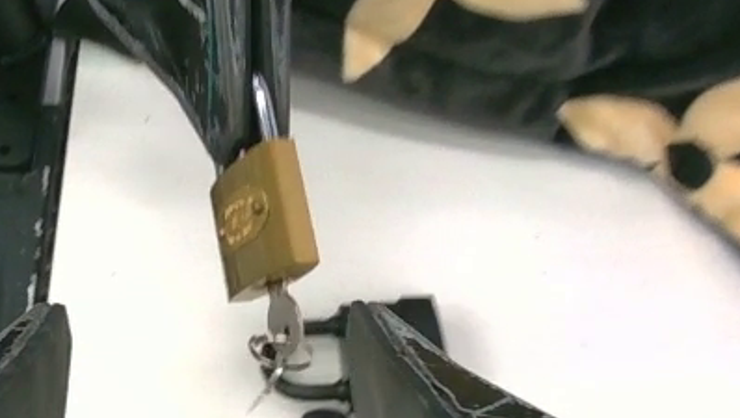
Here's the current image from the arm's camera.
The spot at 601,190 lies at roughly 51 centimeters from the camera.
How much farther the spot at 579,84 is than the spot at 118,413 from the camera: 12 centimeters.
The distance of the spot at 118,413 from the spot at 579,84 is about 31 centimeters.
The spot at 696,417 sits 44 centimeters from the camera.
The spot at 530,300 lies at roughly 46 centimeters from the camera.
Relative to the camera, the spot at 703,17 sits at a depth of 44 centimeters.
